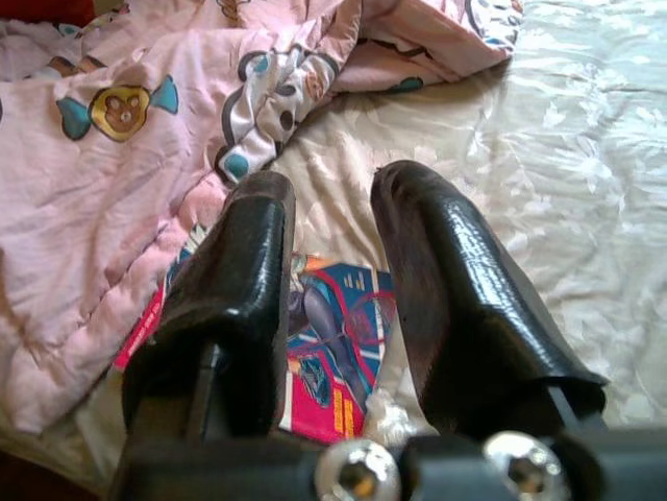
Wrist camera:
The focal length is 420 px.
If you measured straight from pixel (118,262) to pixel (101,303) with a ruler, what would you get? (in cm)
4.1 cm.
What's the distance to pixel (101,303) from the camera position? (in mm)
383 mm.
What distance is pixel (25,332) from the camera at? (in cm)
36.2 cm.
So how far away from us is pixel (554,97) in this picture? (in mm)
570 mm.
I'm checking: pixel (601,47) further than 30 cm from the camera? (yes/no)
Yes.
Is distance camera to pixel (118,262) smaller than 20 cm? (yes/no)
No.
